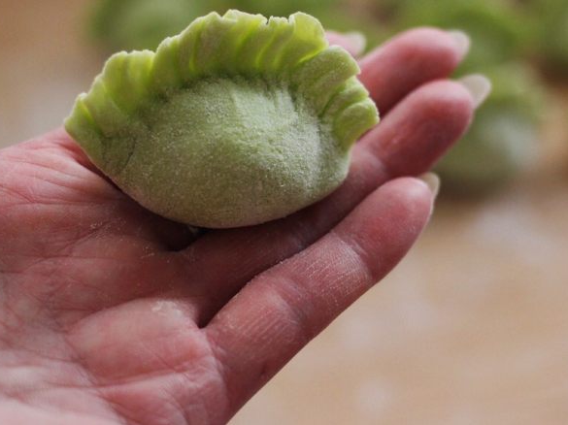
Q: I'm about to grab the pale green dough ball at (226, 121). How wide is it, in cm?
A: Approx. 7.2 cm.
